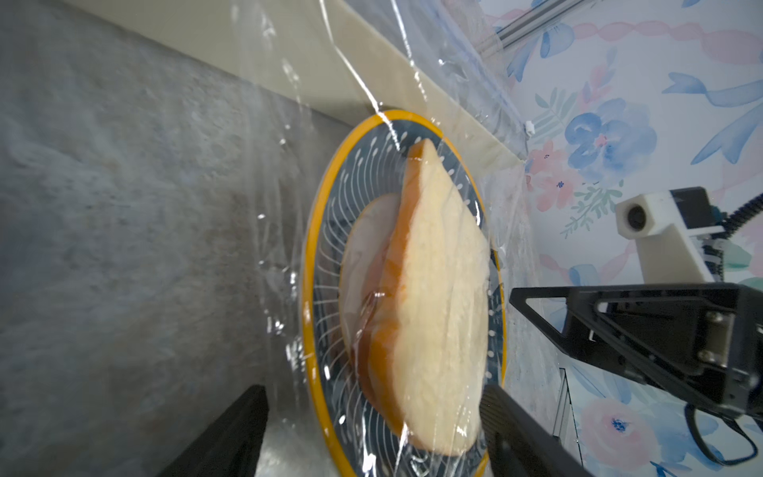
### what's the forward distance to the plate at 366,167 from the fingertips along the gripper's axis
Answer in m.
Projected onto the approach axis, the distance from the fingertips to the plate at 366,167 comes to 0.070 m.

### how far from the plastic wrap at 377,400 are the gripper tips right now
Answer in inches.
From the fingertips, the distance to the plastic wrap at 377,400 comes to 0.7 in.

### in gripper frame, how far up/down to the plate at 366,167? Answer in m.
For the arm to point straight at the plate at 366,167, its up/down shift in the gripper frame is 0.059 m up.

